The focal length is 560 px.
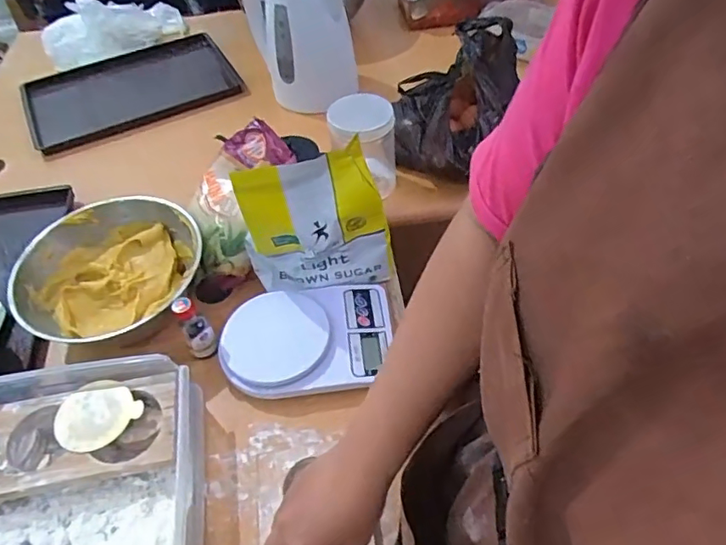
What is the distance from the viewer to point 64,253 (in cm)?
72.9

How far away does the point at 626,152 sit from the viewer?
198 millimetres

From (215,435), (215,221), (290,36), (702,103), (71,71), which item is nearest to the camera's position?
(702,103)

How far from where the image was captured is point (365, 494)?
0.430 metres

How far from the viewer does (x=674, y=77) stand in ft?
0.623

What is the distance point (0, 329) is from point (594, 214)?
0.744 m

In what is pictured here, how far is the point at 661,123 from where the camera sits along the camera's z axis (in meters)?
0.190

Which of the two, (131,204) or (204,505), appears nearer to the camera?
(204,505)

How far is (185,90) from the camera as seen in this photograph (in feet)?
3.859

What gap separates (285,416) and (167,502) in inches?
5.66

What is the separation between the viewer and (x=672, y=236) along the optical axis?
0.589 ft

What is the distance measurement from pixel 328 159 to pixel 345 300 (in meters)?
0.182

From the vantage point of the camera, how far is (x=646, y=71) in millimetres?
196

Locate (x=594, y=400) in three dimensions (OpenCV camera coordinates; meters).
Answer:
(0.079, 0.043, 0.188)

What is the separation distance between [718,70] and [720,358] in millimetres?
93

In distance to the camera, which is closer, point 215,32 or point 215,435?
point 215,435

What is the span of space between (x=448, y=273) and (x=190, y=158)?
812 millimetres

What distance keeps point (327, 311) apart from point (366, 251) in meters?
0.087

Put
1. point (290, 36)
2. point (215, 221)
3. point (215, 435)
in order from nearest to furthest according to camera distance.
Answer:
point (215, 435)
point (215, 221)
point (290, 36)

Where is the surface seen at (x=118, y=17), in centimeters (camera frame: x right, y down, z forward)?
(-49.7, -51.7, 114.2)

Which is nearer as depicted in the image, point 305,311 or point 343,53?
point 305,311

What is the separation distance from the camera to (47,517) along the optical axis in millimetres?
562

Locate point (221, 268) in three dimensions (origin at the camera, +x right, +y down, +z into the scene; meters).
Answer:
(-0.178, -0.005, 0.706)
